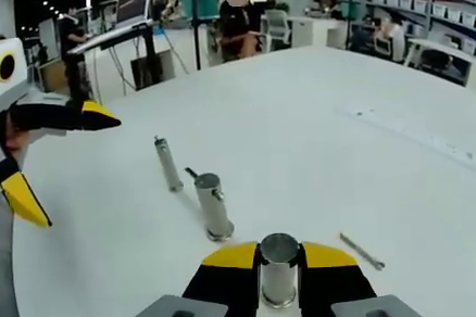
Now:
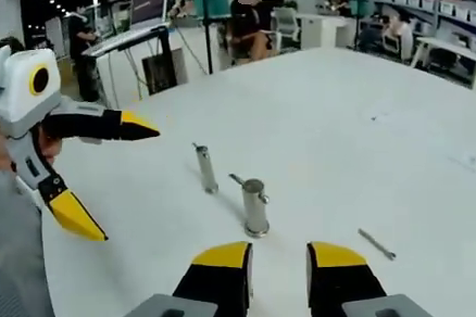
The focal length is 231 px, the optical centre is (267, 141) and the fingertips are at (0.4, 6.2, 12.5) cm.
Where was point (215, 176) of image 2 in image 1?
[178, 173]
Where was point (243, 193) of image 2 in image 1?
[197, 189]
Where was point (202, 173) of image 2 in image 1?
[164, 169]
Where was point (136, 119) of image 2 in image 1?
[97, 108]
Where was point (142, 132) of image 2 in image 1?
[104, 122]
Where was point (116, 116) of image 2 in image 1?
[78, 105]
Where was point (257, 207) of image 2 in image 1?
[215, 207]
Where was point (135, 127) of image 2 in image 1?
[96, 116]
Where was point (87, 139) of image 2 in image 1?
[53, 130]
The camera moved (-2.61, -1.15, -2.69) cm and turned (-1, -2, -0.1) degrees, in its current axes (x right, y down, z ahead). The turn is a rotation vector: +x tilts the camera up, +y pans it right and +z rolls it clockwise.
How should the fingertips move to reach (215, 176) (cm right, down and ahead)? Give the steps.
In image 1: (178, 173)
Lens distortion: too large to triangulate
Estimated depth ≈ 29.9 cm
Right of the camera ≈ -6.9 cm
Down from the camera ≈ 4.7 cm
From the fingertips = (right, down, depth) − fingertips = (-6.9, 4.7, 29.9) − (0.4, 6.2, 12.5) = (-7.3, -1.5, 17.4) cm
If I closed now, would that point be between the fingertips? no
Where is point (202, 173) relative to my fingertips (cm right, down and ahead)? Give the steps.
In image 1: (164, 169)
Lens distortion: too large to triangulate
Estimated depth ≈ 25.7 cm
Right of the camera ≈ -7.5 cm
Down from the camera ≈ 3.7 cm
From the fingertips = (right, down, depth) − fingertips = (-7.5, 3.7, 25.7) − (0.4, 6.2, 12.5) = (-7.9, -2.5, 13.2) cm
If I closed now, would that point be between the fingertips? no
